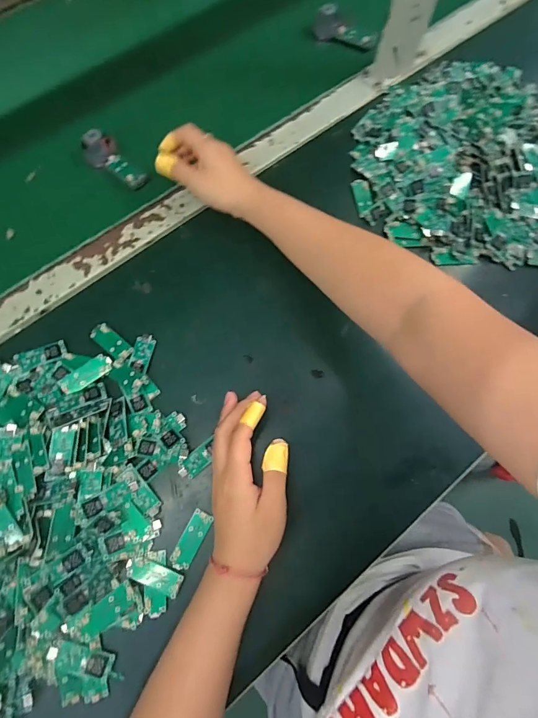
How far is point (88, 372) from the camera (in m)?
0.39
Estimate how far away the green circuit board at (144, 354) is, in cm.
40.0
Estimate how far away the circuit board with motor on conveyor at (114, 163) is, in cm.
46.7
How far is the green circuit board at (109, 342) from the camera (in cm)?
40.2
